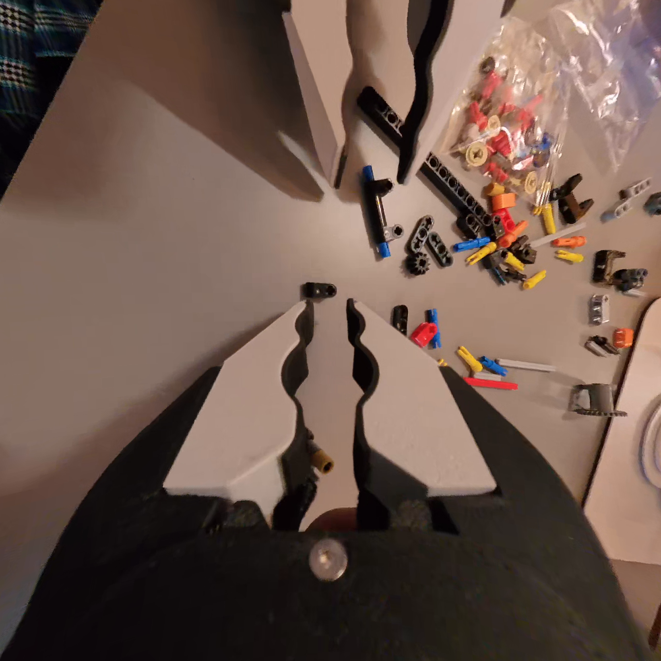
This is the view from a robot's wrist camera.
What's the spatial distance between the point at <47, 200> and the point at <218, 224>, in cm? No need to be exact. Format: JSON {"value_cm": 6}
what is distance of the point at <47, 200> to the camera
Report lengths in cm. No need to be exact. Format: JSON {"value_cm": 13}
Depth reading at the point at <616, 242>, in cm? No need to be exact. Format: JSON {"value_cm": 25}
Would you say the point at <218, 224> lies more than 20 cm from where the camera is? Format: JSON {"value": false}
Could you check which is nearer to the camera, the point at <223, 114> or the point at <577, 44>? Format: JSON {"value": "point at <223, 114>"}
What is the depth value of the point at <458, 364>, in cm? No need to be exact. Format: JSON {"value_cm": 21}
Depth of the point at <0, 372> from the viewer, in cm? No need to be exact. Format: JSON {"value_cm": 13}
